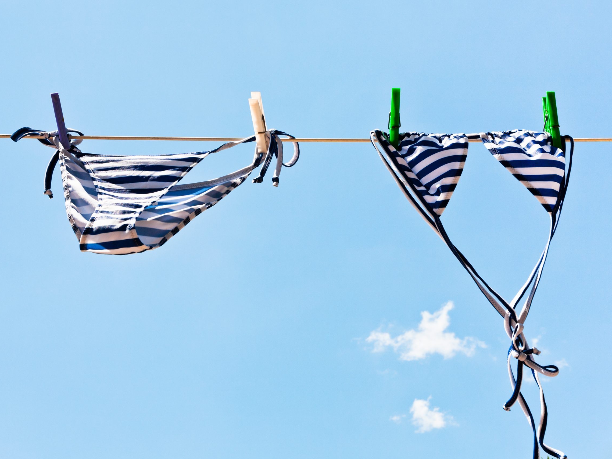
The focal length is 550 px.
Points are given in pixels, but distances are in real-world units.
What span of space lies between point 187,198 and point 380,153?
119 centimetres

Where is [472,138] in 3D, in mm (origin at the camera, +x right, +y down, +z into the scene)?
(1064, -581, 3540)

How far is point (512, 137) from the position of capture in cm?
356

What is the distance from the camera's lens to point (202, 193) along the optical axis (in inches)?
127

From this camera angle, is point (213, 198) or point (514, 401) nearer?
point (514, 401)

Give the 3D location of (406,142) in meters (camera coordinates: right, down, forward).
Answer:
(0.63, -0.55, 3.47)

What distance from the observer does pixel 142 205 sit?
3.04 meters

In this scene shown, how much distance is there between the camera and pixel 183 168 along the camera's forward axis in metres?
3.28

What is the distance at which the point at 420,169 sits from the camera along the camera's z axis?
337 centimetres

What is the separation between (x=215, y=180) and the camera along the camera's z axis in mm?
3287

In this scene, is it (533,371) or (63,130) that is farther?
(63,130)

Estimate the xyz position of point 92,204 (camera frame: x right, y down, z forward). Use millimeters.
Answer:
(-1211, -141, 3163)

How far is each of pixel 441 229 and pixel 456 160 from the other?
0.52 metres

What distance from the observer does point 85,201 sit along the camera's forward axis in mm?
3181

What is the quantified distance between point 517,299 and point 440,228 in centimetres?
57

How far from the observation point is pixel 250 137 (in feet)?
11.2

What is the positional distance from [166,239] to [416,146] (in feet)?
5.26

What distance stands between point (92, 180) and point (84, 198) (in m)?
0.18

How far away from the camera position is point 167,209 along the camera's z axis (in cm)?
310

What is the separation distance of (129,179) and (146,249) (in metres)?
0.57

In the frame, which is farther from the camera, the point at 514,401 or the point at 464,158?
the point at 464,158
